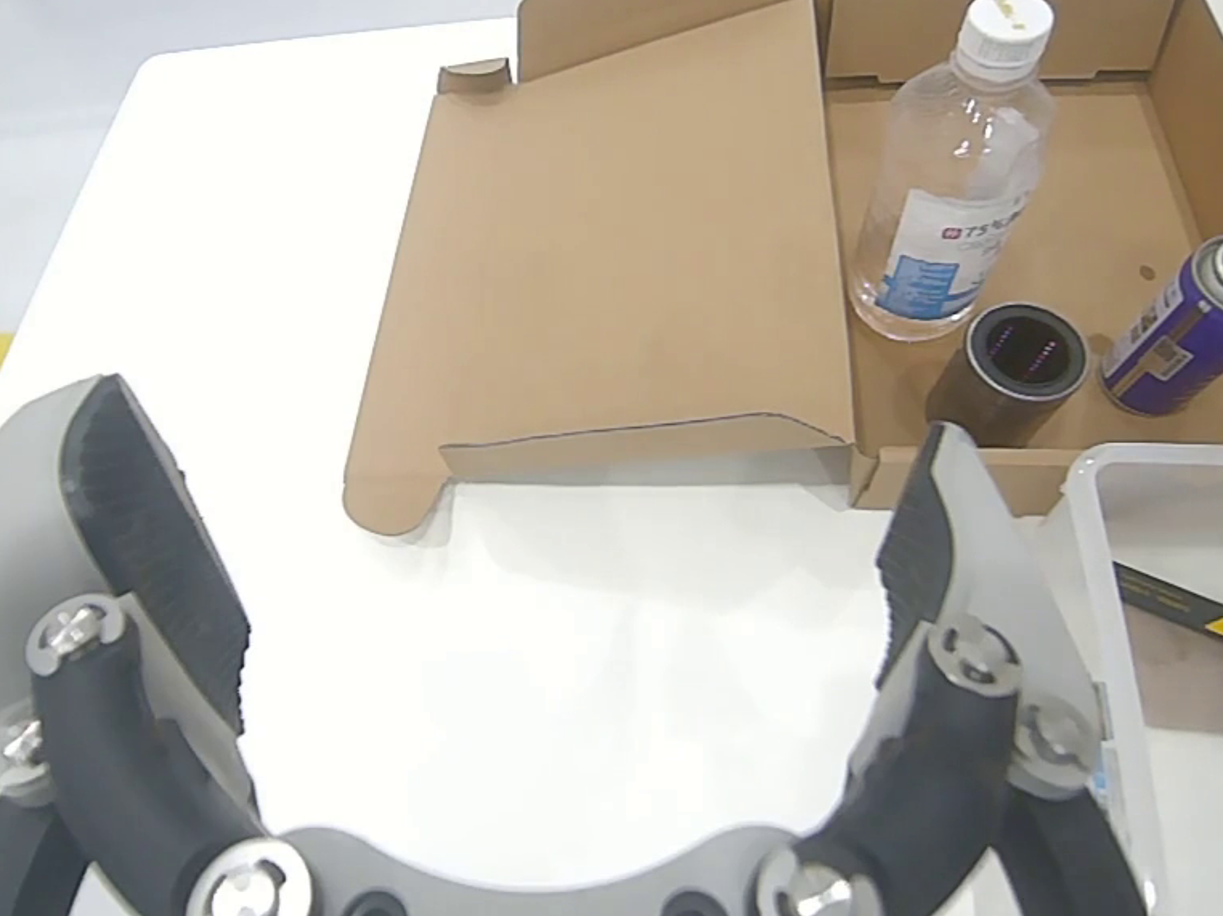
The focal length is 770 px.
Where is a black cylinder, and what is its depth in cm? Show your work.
Location: (1019, 364)
Edge pixels: (959, 349), (1057, 410)
Span in pixels = √((1057 − 959)² + (410 − 349)²) = 115 px
True span ≈ 4.7 cm
Distance = focal length × true span ÷ span in pixels = 770 × 4.7 ÷ 115 = 31.5 cm
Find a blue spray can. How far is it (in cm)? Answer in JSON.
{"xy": [1198, 315], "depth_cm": 31.2}
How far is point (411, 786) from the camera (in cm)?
35.8
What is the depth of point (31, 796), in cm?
7.9
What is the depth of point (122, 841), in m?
0.067
